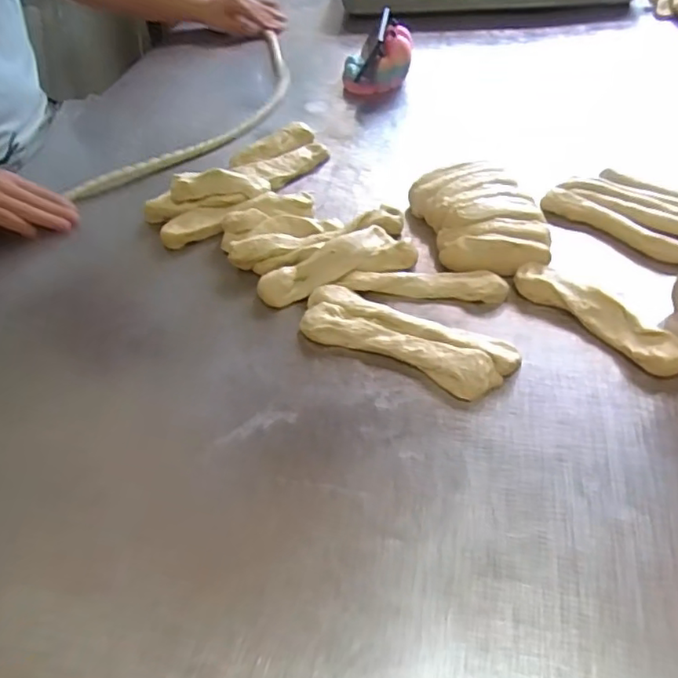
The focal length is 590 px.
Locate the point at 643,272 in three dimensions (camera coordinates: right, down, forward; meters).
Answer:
(0.316, -0.069, 0.613)

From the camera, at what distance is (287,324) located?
58.2 centimetres

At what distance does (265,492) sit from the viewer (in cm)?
46.5

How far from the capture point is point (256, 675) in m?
0.38

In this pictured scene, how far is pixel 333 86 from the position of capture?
37.90 inches

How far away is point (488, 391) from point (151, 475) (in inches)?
11.37

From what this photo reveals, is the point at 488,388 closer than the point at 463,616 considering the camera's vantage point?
No

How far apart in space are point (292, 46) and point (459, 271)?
0.68m

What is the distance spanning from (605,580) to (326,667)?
19.6 centimetres

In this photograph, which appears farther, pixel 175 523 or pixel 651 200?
pixel 651 200

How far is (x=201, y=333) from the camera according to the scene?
0.59 m

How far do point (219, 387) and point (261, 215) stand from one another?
8.68 inches

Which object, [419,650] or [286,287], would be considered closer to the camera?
[419,650]

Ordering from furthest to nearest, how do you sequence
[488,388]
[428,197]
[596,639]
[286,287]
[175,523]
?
[428,197] → [286,287] → [488,388] → [175,523] → [596,639]

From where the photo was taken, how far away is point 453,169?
690 millimetres

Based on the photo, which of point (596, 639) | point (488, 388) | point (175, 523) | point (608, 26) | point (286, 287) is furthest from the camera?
point (608, 26)

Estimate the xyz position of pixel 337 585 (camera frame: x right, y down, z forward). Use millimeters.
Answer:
(-1, 171, 410)

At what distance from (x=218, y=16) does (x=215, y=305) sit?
0.77m

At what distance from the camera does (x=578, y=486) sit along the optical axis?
448mm

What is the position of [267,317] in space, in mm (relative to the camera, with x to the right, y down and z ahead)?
(-71, -22, 590)

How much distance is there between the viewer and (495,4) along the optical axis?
1229 mm

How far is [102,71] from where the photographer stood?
151.8cm

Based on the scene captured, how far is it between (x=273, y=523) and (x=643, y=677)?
26.0 centimetres
